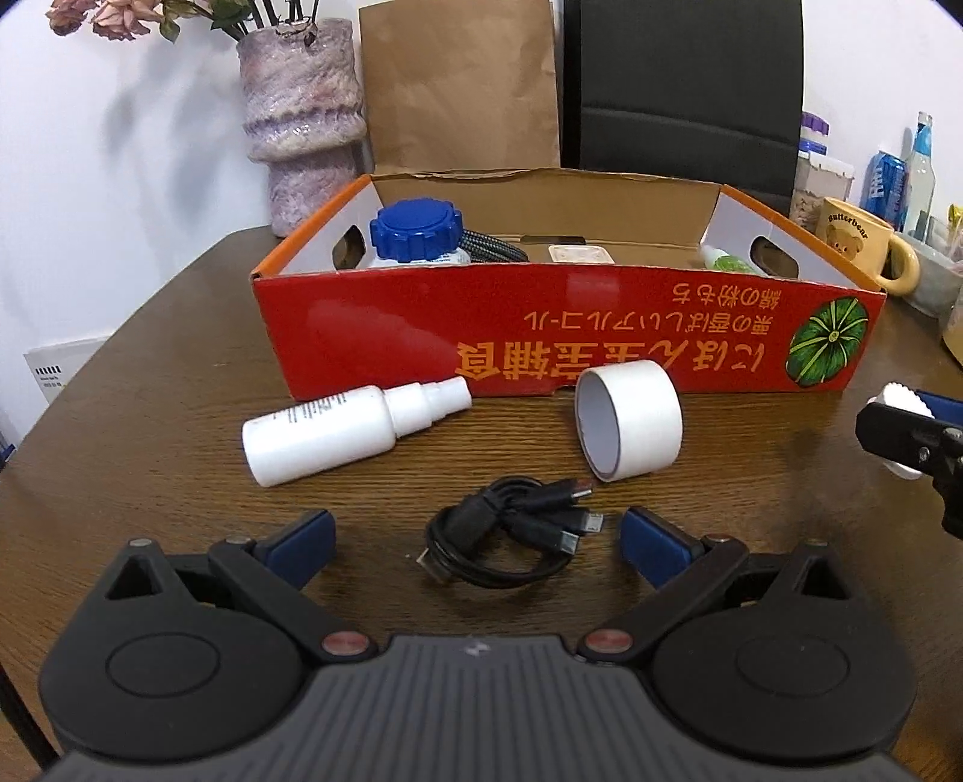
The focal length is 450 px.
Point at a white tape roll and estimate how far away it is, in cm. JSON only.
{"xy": [626, 405], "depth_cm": 14.9}
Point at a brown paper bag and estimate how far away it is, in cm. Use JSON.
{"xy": [459, 77], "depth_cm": 37.4}
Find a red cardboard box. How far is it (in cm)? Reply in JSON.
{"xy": [510, 326], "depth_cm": 18.8}
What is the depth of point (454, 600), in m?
0.138
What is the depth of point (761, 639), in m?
0.052
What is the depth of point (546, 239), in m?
0.384
